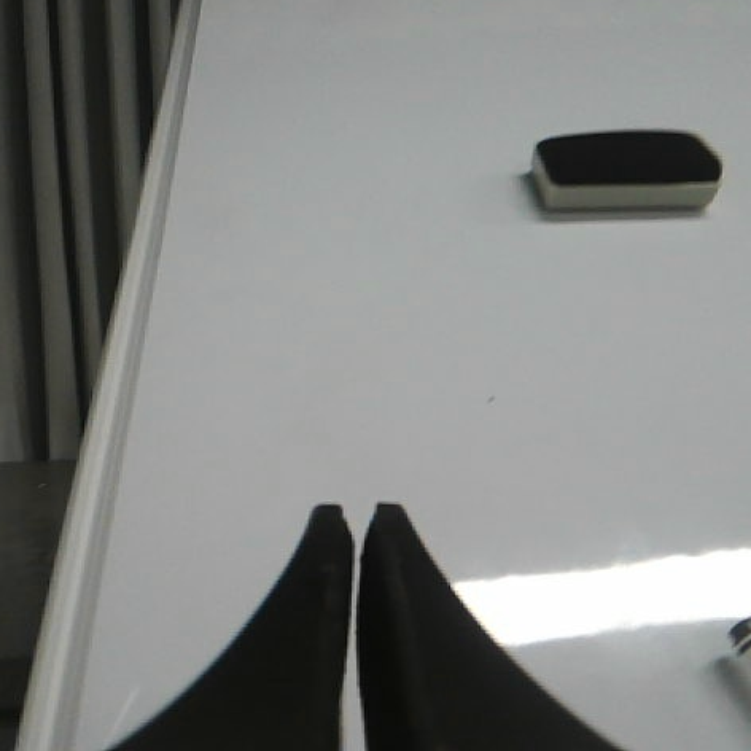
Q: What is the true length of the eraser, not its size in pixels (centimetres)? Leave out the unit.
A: 11.8
